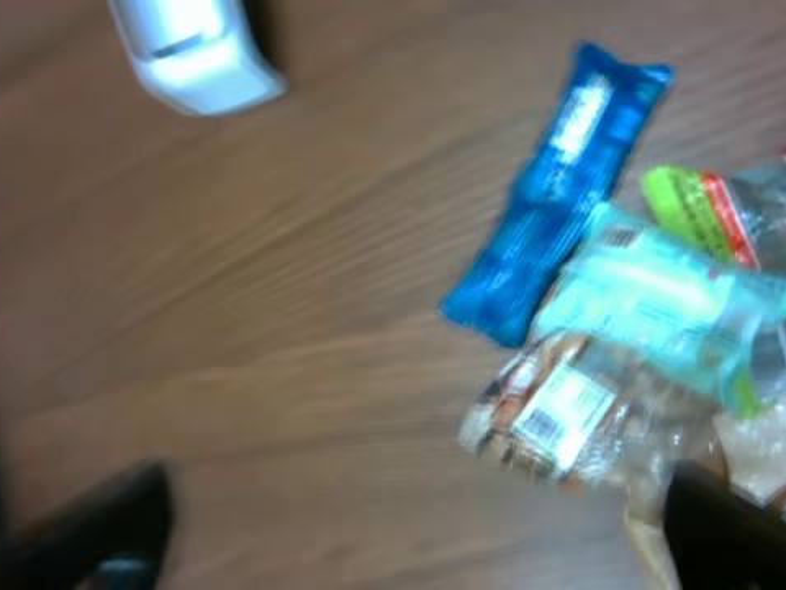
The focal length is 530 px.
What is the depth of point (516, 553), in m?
0.36
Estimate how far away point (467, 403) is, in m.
0.38
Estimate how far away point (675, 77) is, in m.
0.32
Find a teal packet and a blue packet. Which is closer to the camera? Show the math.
Teal packet: at (644, 294), depth ~ 27.5 cm
Blue packet: at (611, 92), depth ~ 31.0 cm
Depths: 27.5 < 31.0
Closer to the camera: teal packet
